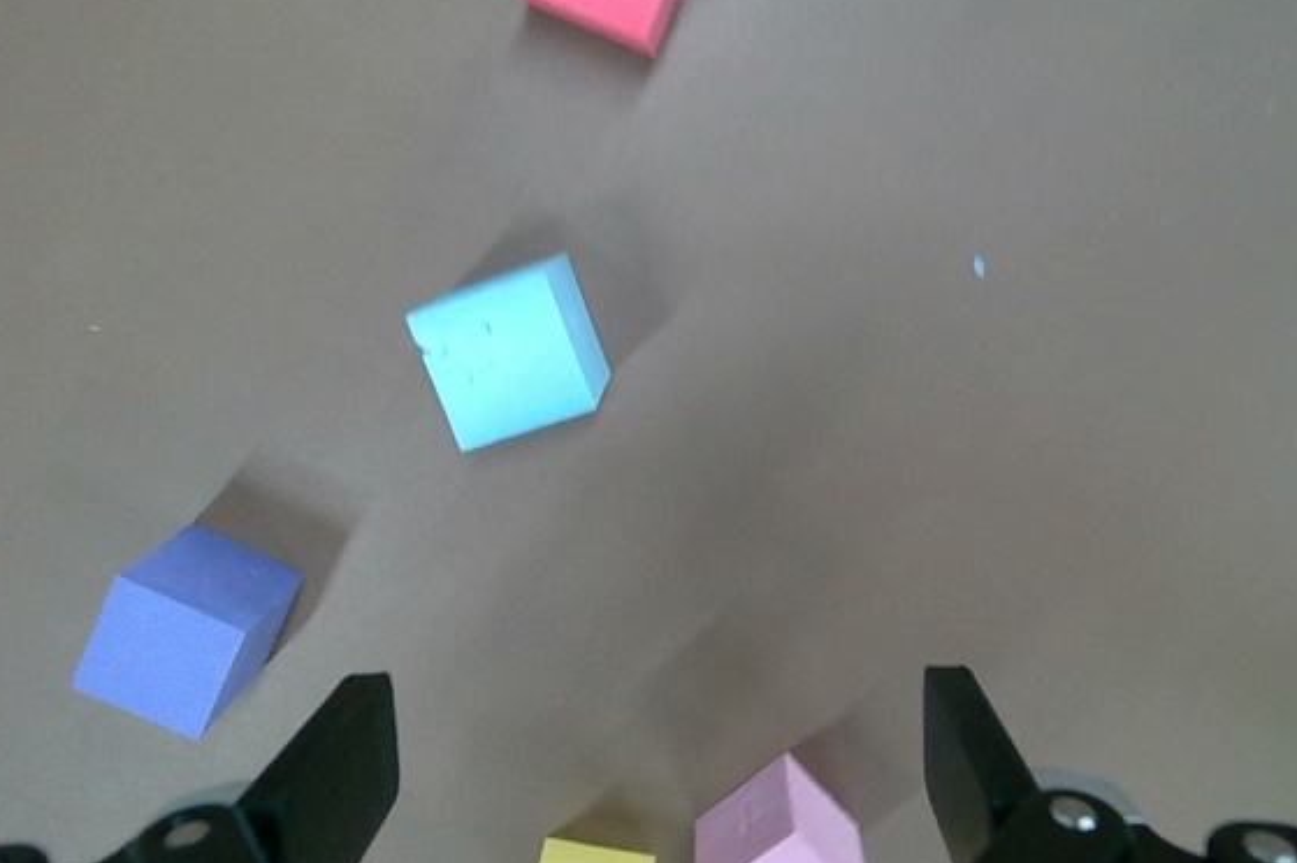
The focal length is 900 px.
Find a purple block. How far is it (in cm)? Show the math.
Location: (191, 620)
Edges: (107, 594), (262, 662)
Span in the image = sqrt((262 - 107)^2 + (662 - 594)^2) = 169 px
Actual span: about 7.6 cm
Depth = focal length * actual span / span in the image = 900 * 7.6 / 169 = 40.5 cm
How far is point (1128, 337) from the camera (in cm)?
42.1
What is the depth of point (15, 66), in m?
0.39
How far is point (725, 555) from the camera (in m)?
0.44
